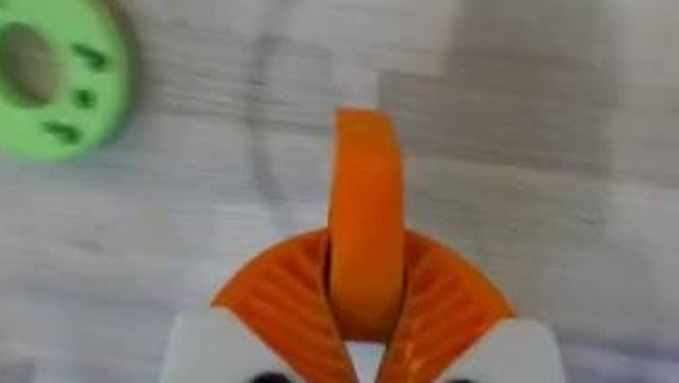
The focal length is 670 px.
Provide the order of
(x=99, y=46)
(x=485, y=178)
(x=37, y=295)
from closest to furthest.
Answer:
(x=99, y=46) → (x=485, y=178) → (x=37, y=295)

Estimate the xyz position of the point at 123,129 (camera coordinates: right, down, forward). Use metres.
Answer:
(-0.104, -0.030, 0.327)

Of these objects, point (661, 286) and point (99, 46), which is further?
point (661, 286)

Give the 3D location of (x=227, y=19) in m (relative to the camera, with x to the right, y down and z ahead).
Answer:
(-0.050, -0.077, 0.307)

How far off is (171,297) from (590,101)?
0.23 m

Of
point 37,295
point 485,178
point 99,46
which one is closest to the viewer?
point 99,46

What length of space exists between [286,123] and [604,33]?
0.488ft

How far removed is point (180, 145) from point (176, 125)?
0.033 ft

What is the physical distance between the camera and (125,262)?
0.35 m

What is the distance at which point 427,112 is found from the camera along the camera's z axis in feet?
1.03

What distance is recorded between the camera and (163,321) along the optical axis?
0.36 meters

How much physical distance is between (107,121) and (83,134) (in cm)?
1.3

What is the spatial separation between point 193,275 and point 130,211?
0.149ft

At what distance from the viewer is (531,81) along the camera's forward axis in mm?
306

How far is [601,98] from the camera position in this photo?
1.003ft

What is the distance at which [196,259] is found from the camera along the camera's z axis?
0.35 m

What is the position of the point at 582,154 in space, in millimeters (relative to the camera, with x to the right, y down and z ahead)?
(114, -17, 314)

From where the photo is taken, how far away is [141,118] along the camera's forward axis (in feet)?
1.06

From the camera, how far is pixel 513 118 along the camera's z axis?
31.2cm

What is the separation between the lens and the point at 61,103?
1.000 feet

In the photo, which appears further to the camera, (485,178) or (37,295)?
(37,295)

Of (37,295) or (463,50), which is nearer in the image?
(463,50)

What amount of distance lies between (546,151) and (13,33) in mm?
252
